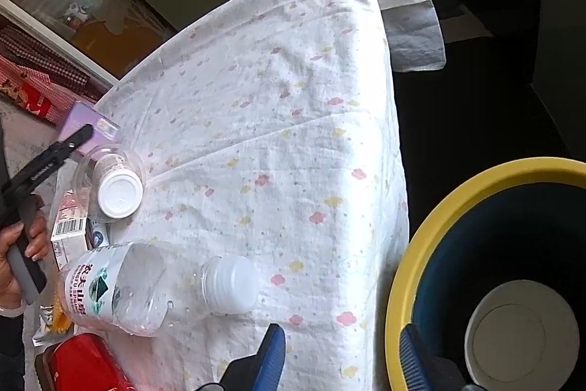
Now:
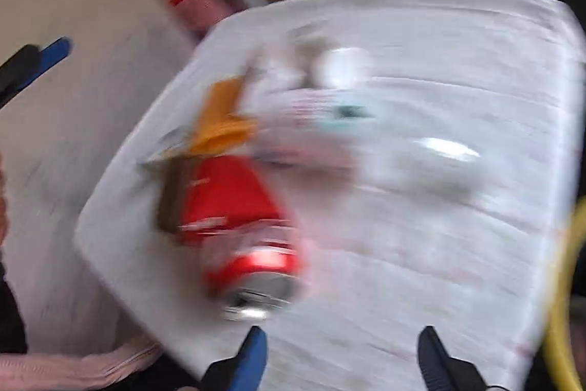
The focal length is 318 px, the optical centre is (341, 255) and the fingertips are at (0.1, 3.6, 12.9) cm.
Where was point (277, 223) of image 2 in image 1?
[119, 387]
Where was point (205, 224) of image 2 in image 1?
out of view
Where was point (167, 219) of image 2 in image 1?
out of view
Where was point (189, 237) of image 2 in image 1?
out of view
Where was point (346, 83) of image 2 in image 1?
[128, 207]
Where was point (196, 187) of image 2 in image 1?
[58, 379]
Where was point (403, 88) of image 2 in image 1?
[176, 183]
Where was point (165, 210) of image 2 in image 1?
out of view
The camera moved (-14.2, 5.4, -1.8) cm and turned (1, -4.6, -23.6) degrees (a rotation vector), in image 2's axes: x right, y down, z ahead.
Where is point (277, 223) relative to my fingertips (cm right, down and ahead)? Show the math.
Match in image 1: (119, 387)
Lens distortion: too large to triangulate
Estimated depth ≈ 19.9 cm
Right of the camera = (x − centre x) × depth ÷ focal length = (277 − 341) × 19.9 ÷ 318 = -4.0 cm
Down from the camera = (y − centre y) × depth ÷ focal length = (223 − 255) × 19.9 ÷ 318 = -2.0 cm
From the fingertips = (right, down, depth) − fingertips = (-4.0, -2.0, 19.9) − (0.1, 3.6, 12.9) = (-4.1, -5.6, 7.0) cm
Between the fingers? no
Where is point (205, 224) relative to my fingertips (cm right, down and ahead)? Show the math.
Match in image 1: out of view, so can't triangulate
Estimated depth ≈ 18.8 cm
Right of the camera ≈ -8.7 cm
Down from the camera ≈ -2.0 cm
From the fingertips = (right, down, depth) − fingertips = (-8.7, -2.0, 18.8) − (0.1, 3.6, 12.9) = (-8.8, -5.6, 5.9) cm
Between the fingers? no
